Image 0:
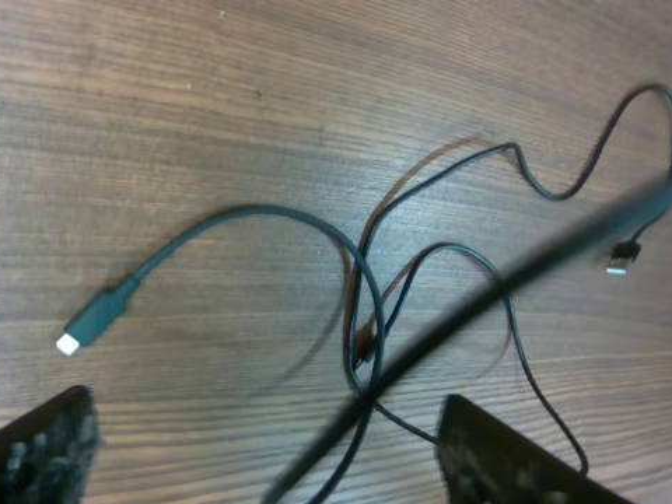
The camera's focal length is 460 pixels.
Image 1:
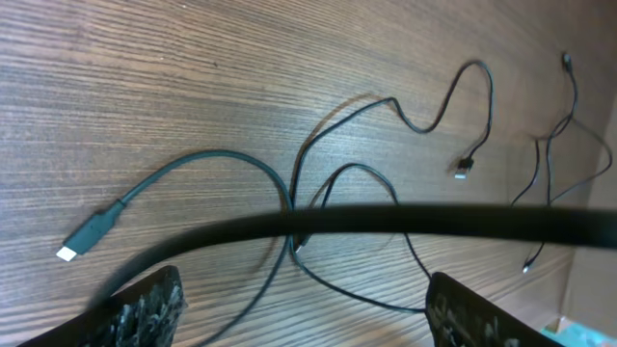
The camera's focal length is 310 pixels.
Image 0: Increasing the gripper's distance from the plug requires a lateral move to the left.
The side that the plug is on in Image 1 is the left.
